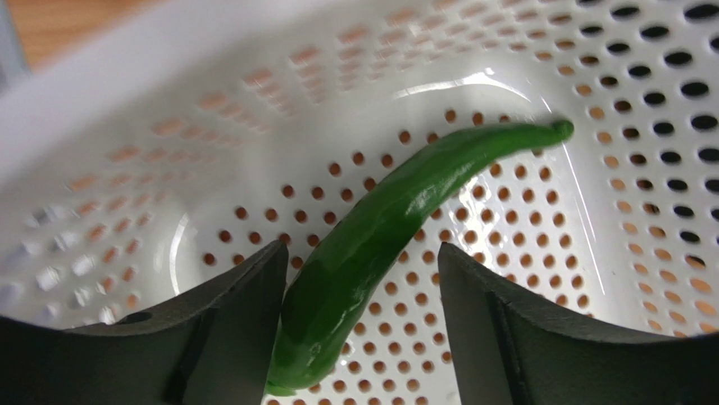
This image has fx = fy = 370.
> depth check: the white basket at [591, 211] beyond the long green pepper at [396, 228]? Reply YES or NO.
YES.
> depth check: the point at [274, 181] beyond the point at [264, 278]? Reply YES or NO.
YES.
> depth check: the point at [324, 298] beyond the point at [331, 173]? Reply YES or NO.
NO.
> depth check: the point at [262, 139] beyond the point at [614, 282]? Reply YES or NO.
NO.
